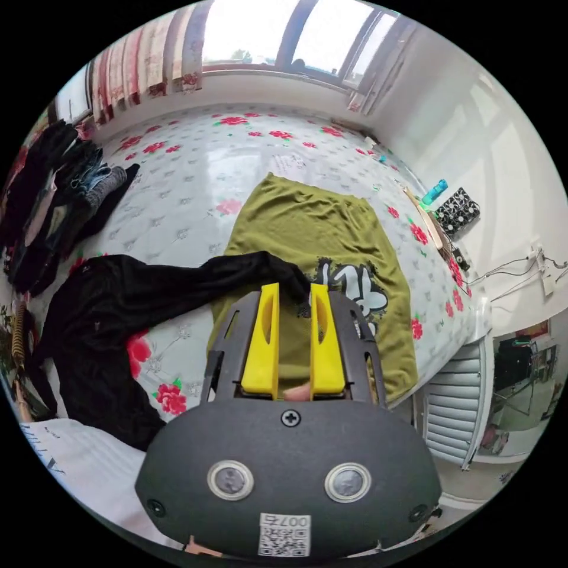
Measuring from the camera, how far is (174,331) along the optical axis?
14.00 inches

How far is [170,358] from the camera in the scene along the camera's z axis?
0.332 meters

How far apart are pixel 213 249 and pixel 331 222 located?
0.422 metres

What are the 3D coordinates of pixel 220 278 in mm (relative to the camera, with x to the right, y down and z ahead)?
(-157, -23, 393)

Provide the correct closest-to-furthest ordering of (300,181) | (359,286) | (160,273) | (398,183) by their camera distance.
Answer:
(160,273) → (359,286) → (300,181) → (398,183)

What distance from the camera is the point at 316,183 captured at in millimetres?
645

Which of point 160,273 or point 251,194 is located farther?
point 251,194

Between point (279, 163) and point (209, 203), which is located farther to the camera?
point (279, 163)

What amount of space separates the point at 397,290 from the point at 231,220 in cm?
61.5

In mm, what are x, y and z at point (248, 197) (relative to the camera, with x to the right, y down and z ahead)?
(-130, -327, 539)

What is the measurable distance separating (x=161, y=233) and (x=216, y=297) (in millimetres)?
304

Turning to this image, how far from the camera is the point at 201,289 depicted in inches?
14.99

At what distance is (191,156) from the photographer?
0.584m

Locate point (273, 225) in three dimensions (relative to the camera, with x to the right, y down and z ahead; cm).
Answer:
(-3.5, -20.4, 51.4)

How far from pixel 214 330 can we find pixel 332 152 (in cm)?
115.4

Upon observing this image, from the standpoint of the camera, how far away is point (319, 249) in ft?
1.705

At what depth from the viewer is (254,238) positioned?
46.8 cm

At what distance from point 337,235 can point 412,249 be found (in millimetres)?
433

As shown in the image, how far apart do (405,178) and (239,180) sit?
132.7 cm

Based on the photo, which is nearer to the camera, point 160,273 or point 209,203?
point 160,273

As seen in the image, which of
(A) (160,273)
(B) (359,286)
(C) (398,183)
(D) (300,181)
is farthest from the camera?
(C) (398,183)

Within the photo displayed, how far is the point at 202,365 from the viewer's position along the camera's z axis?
1.130ft

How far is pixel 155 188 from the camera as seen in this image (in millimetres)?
487
